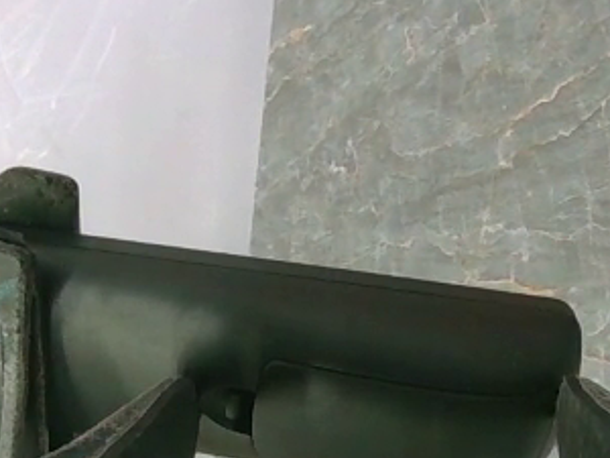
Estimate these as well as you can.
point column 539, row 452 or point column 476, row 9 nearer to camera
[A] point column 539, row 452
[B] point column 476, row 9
A
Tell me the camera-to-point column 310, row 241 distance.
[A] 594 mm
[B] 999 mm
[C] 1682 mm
A
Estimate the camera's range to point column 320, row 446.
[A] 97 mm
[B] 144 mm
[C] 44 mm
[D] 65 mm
B
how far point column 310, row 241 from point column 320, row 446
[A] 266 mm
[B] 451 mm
B
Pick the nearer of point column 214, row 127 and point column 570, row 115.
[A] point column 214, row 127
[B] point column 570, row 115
B
